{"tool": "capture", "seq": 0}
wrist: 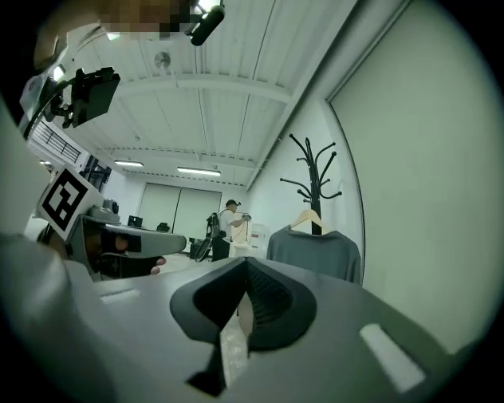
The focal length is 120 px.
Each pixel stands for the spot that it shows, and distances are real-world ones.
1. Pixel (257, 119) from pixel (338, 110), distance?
about 4.6ft
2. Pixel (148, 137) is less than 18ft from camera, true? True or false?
true
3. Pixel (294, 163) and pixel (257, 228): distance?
about 4.5ft
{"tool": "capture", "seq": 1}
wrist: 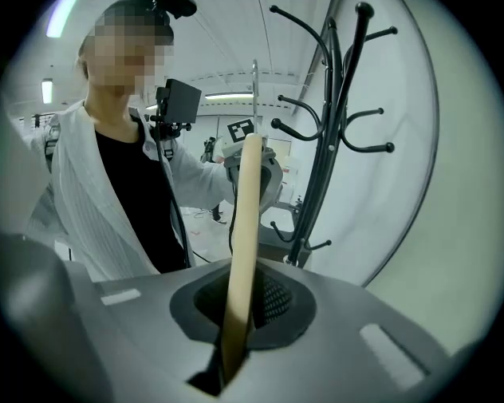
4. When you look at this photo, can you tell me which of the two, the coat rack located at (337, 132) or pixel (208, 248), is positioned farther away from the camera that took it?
pixel (208, 248)
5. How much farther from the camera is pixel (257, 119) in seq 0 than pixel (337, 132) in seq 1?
5.6ft
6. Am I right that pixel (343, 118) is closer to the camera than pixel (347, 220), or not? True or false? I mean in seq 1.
true
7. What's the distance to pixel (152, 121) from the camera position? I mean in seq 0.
about 6.1ft
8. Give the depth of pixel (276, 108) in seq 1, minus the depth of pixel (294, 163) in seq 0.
7.4ft
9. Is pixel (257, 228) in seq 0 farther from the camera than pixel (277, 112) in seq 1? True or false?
false
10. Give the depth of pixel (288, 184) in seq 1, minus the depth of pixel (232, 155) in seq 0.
-3.8ft
